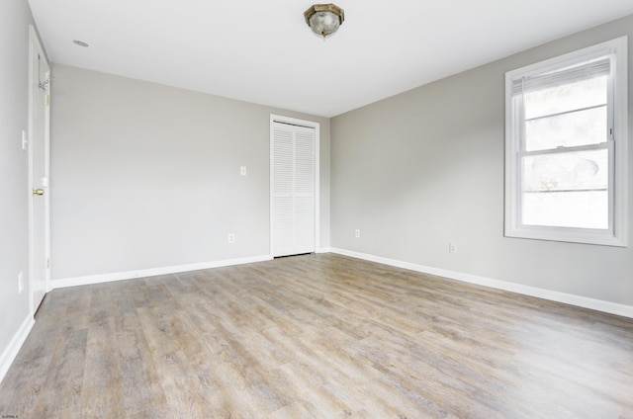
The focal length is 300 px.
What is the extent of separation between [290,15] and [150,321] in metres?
2.67

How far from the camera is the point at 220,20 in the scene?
8.02ft

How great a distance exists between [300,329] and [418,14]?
2616mm

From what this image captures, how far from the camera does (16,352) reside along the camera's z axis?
70.7 inches

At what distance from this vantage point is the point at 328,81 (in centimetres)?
373

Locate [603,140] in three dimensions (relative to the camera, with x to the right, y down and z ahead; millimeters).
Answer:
(2437, -583, 2521)

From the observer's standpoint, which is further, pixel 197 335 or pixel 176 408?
pixel 197 335

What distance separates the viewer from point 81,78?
329 centimetres

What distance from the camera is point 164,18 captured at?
241 centimetres

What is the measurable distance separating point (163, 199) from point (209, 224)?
67 cm

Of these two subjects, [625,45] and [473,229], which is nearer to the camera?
[625,45]

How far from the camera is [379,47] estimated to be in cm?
289

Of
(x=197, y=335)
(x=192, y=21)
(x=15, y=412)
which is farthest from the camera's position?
(x=192, y=21)

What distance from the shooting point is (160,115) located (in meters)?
3.76

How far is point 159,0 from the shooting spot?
220 centimetres

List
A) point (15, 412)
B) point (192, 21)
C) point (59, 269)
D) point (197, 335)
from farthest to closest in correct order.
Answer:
1. point (59, 269)
2. point (192, 21)
3. point (197, 335)
4. point (15, 412)

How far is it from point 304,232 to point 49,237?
331 centimetres

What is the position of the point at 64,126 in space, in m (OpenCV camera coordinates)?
(-2.71, -0.89, 3.20)

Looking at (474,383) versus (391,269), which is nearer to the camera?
(474,383)

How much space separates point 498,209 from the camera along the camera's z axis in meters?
3.15

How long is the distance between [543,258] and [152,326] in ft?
11.4

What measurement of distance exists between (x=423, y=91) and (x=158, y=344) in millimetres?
3905

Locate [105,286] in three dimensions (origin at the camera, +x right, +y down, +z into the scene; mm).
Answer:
(-2306, 837, 3246)
